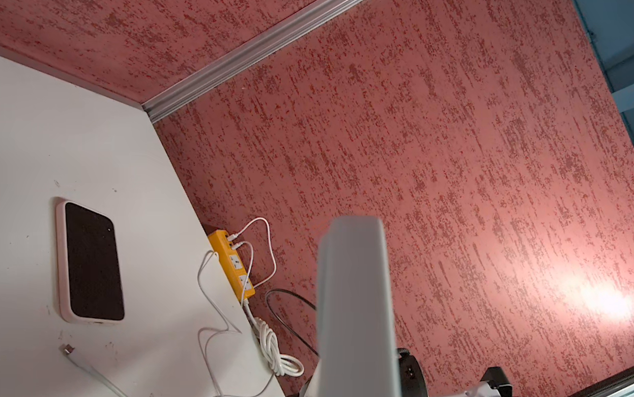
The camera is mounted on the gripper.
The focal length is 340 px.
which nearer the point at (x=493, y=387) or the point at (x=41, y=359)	the point at (x=41, y=359)
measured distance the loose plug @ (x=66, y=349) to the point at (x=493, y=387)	50 cm
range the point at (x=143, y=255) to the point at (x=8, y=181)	19 cm
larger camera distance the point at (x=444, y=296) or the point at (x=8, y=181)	the point at (x=444, y=296)
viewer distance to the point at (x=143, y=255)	57 cm
